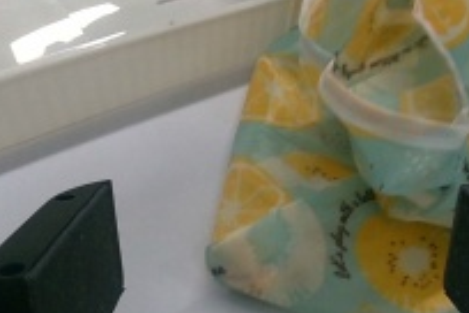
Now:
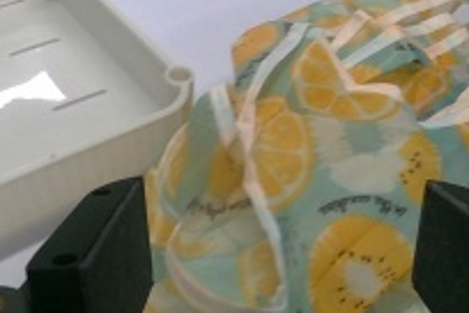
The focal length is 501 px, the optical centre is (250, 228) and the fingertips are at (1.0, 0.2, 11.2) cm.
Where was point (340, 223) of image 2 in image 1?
out of view
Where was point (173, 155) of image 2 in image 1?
[312, 10]
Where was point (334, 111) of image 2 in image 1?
out of view
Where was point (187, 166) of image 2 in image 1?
[328, 22]
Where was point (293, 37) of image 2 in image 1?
out of view
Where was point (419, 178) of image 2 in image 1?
out of view
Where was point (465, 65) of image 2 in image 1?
out of view
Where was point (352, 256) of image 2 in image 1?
out of view
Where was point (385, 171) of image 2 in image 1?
out of view
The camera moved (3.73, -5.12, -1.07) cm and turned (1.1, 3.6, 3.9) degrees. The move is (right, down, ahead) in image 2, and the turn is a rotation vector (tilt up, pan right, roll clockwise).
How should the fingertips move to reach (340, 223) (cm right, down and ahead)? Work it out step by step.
Match in image 1: out of view, so can't triangulate
Estimated depth: about 18.1 cm
Right of the camera = (x - centre x) * depth / focal length = (340 - 250) * 18.1 / 501 = 3.3 cm
Down from the camera = (y - centre y) * depth / focal length = (223 - 228) * 18.1 / 501 = -0.2 cm
From the fingertips = (right, down, depth) - fingertips = (3.3, -0.2, 18.1) - (1.0, 0.2, 11.2) = (2.3, -0.4, 6.9) cm
Between the fingers? no
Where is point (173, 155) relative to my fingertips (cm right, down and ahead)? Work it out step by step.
Match in image 1: (312, 10)
Lens distortion: small
With the camera's turn undone = (312, 10) rotated by (-1.1, -3.6, -3.9) degrees = (265, 20)
Shift in y = 20 - 155 = -135 px
Pixels from centre = 20 - 228 = -208 px
Depth = (focal length * move down - pixels from centre * move ahead) / shift = (501 * (-5.12) - (-208) * (-1.07)) / (-135) = (-2565.12 - 222.56) / (-135) = -2787.68 / (-135) = 20.6 cm
Right of the camera = (x - centre x) * depth / focal length = (173 - 250) * 20.6 / 501 = -3.2 cm
Down from the camera = (y - centre y) * depth / focal length = (155 - 228) * 20.6 / 501 = -3.0 cm
From the fingertips = (right, down, depth) - fingertips = (-3.2, -3.0, 20.6) - (1.0, 0.2, 11.2) = (-4.2, -3.2, 9.4) cm
Between the fingers? no
